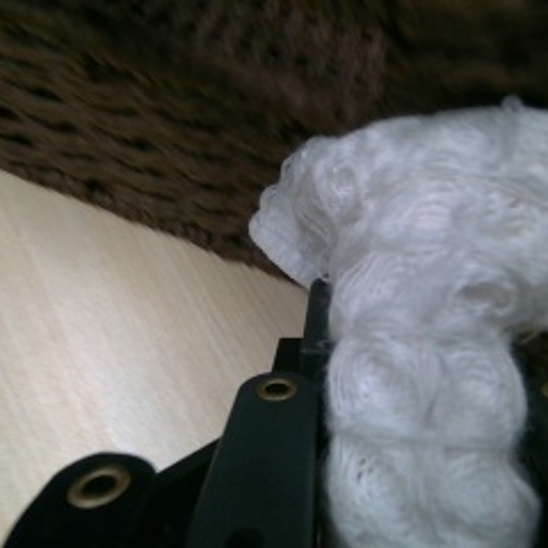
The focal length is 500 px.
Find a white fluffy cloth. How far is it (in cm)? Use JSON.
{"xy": [476, 218], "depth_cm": 6.4}
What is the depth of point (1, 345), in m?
0.137
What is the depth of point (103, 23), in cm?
9.0
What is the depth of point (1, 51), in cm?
10.9
